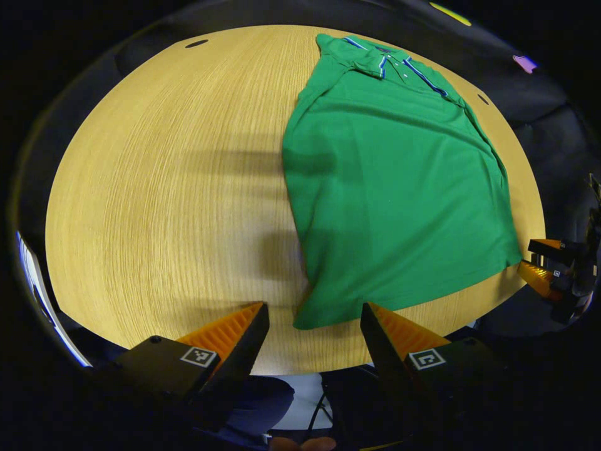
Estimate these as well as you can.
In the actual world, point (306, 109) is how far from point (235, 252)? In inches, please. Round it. 6 in
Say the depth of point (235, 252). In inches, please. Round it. 5 in
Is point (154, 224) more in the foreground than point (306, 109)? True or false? true
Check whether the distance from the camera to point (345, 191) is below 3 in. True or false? false
